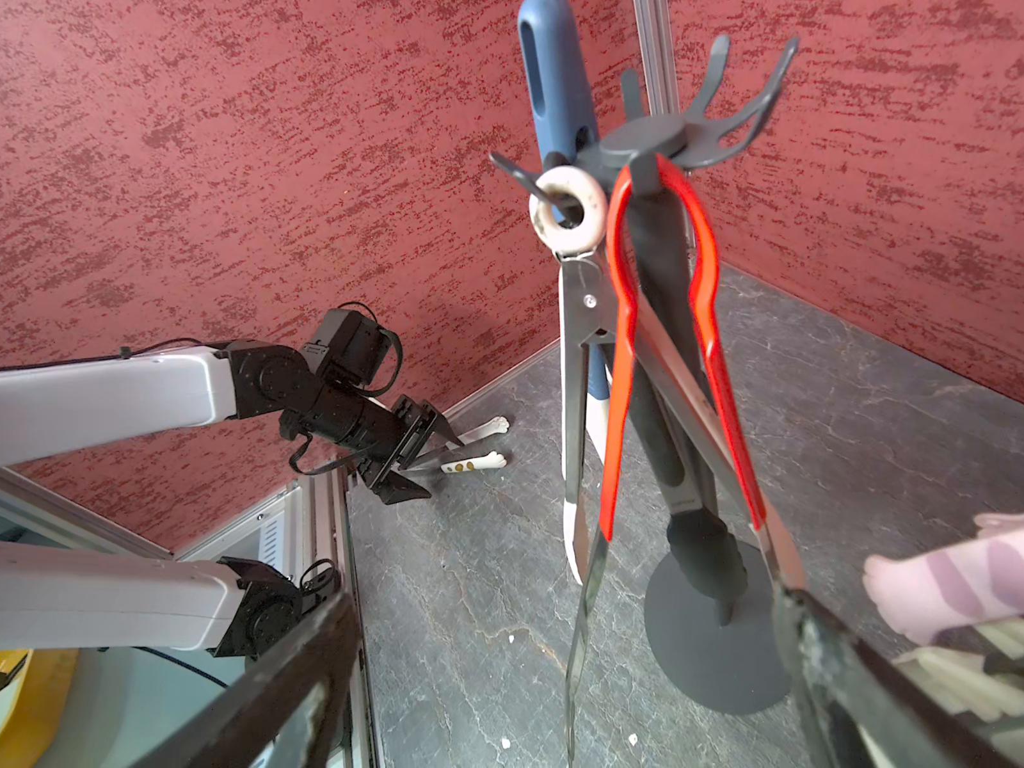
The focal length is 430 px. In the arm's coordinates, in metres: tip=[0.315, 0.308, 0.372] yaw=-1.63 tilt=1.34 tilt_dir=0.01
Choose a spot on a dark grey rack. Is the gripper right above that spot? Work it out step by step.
Dark grey rack: at (661, 132)
Going straight down, the gripper lands: below the image
Gap right in the image: about 0.048 m
Gap up in the image: about 0.103 m
Image right, in the arm's axes = (cos(yaw), sin(yaw)) = (cos(-1.63), sin(-1.63)) = (-0.059, -0.998)
Image up, in the arm's axes = (-sin(yaw), cos(yaw)) = (0.998, -0.059)
Move = gap right * image right + gap up * image up = 0.048 * (-0.059, -0.998) + 0.103 * (0.998, -0.059) = (0.100, -0.054) m
Goal = tip + move = (0.315, 0.308) + (0.100, -0.054) = (0.415, 0.254) m
Length of the move = sqrt(0.100^2 + (-0.054)^2) = 0.114 m
Lined up (within 0.02 m)? 0.114 >= 0.02, so no
